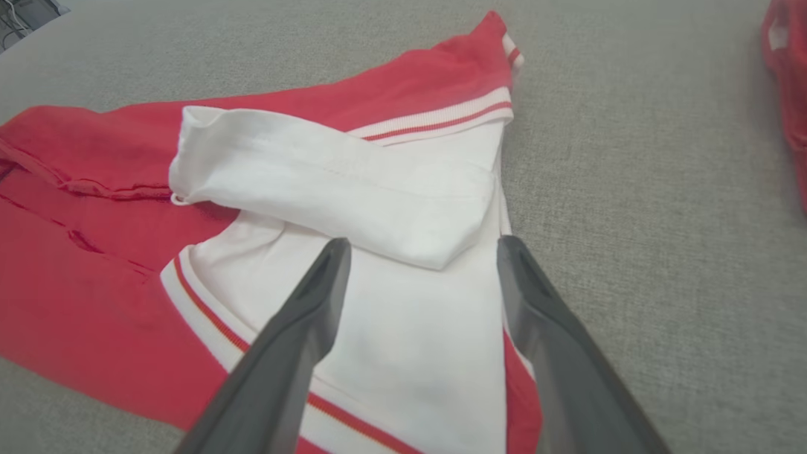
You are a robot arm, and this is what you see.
Input: Can you estimate how long the white sleeve cloth at [265, 162] is (centimeters)?
Output: 11.2 cm
Input: To pick up the white sleeve cloth at [265, 162], how wide is it across (centimeters)?
Output: 3.8 cm
Input: Guess how far the white sleeve cloth at [265, 162] is from the lens. Use centimeters.
Output: 13.6 cm
